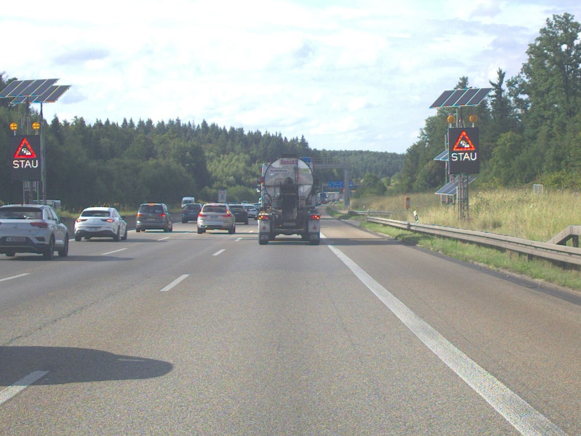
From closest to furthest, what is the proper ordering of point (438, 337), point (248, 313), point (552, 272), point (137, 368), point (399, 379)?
point (399, 379)
point (137, 368)
point (438, 337)
point (248, 313)
point (552, 272)

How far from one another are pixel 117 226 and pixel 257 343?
4066 cm

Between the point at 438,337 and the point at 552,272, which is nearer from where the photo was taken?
the point at 438,337

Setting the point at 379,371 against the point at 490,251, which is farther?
the point at 490,251

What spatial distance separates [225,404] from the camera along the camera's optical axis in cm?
1087

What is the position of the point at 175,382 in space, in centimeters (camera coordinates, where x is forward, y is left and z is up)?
(1242, 103, -147)

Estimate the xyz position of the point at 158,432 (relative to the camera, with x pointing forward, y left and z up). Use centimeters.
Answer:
(975, 93, -150)

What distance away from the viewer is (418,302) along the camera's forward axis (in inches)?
905

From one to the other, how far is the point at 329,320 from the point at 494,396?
7.94m

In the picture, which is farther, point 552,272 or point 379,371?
point 552,272

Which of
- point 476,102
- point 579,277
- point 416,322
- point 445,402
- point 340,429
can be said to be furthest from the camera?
point 476,102

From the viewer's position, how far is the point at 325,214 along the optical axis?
55.3m

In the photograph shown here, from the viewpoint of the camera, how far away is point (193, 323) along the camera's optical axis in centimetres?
1873

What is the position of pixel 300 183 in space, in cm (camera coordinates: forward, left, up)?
(5445, -39, 133)

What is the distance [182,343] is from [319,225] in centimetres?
3791

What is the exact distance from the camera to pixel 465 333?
17.5 m

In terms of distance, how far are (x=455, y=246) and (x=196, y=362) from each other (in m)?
33.9

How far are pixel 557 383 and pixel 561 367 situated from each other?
4.31 ft

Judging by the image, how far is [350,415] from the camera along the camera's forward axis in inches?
411

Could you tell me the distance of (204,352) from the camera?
15149 mm

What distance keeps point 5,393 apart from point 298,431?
322 cm

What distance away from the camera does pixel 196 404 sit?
10985mm

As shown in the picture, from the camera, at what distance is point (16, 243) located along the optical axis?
3656cm
